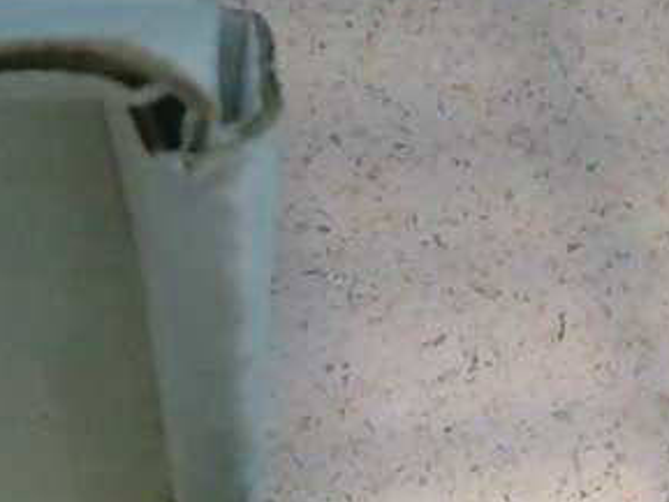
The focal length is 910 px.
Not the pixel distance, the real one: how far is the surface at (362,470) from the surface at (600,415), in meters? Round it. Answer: Around 0.08 m, point to point.
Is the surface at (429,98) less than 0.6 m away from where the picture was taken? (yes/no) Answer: yes
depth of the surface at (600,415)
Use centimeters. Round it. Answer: About 27 cm from the camera.
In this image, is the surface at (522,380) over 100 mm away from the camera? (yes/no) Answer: yes
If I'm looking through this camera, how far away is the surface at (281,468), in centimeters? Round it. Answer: Around 22 cm.
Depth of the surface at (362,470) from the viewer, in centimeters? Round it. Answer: The camera is 23 cm from the surface at (362,470).
